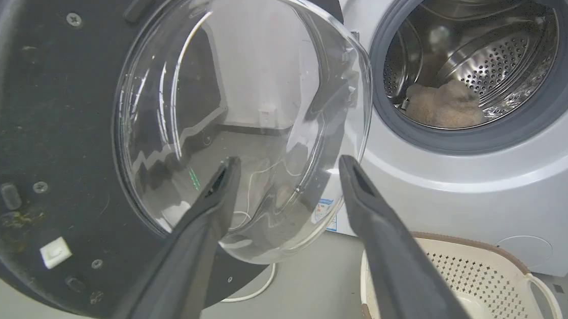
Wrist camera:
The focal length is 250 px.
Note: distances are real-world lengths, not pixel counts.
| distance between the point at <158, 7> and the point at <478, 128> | 0.57 metres |
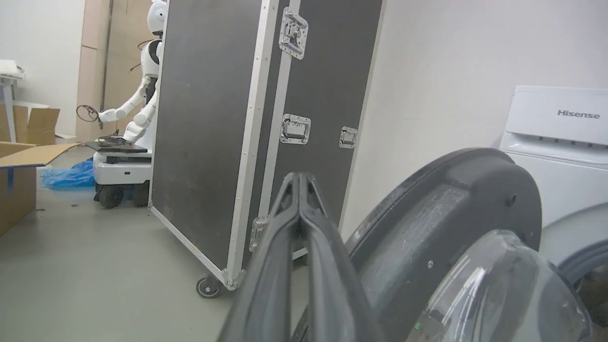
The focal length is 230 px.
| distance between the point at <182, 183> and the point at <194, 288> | 0.48 metres |
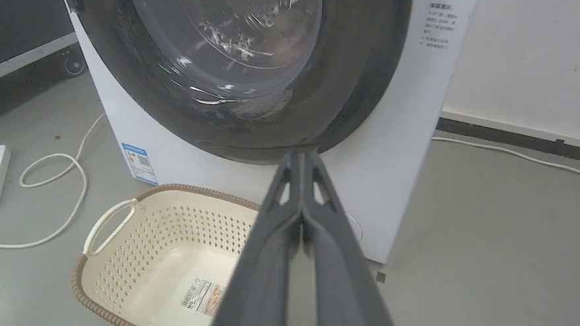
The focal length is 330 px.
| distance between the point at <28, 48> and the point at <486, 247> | 1.42 metres |
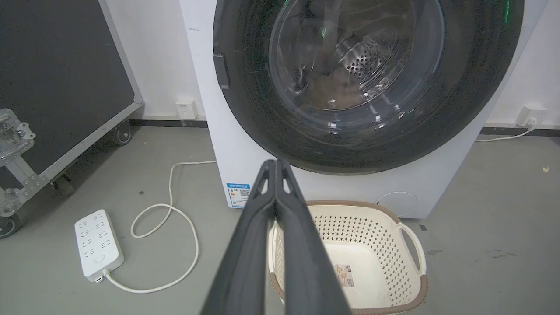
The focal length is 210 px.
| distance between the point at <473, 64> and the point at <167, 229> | 0.83 metres |
